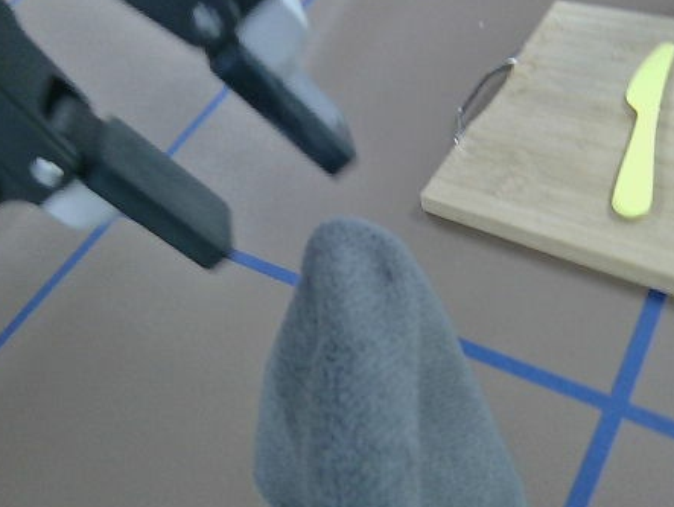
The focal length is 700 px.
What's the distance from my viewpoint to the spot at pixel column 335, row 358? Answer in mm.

Depth: 149 mm.

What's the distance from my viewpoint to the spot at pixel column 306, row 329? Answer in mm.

Depth: 165 mm.

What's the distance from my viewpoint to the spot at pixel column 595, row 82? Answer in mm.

Depth: 536 mm.

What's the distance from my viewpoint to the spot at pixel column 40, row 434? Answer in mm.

Depth: 468 mm.

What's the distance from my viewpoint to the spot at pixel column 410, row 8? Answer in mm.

Depth: 666 mm.

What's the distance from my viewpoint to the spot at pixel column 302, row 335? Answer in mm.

Depth: 167 mm.

